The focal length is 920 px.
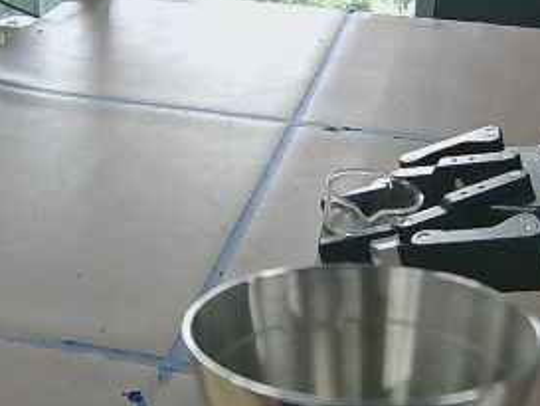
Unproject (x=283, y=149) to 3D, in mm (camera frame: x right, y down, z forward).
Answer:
(14, -53, 908)

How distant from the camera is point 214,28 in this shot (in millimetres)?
1220

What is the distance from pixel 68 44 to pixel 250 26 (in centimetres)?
24.4

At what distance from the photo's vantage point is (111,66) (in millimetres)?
1086

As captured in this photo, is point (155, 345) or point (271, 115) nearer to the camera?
point (155, 345)

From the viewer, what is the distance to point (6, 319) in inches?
25.93

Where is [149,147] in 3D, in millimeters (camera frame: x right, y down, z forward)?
(-119, -55, 905)

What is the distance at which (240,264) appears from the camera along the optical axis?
2.385 ft

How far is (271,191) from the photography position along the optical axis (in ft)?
2.726

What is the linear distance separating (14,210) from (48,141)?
0.134 meters

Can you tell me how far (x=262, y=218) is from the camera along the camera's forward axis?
789 mm

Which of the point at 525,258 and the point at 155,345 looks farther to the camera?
the point at 155,345

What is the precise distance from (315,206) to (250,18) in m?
0.522

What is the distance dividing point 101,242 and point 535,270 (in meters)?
0.428

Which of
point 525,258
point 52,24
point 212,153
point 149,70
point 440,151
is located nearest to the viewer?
point 525,258

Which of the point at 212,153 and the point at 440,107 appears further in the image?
the point at 440,107

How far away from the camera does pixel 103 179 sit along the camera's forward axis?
2.773 ft

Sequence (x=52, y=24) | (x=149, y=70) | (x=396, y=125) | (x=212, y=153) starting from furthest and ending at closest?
(x=52, y=24)
(x=149, y=70)
(x=396, y=125)
(x=212, y=153)

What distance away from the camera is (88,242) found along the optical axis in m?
0.750

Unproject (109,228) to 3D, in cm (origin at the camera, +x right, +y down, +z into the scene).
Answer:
(-13.3, 2.1, 77.0)

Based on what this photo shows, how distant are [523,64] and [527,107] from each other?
0.139 meters

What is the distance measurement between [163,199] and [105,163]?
0.090 meters

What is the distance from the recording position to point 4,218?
777 millimetres
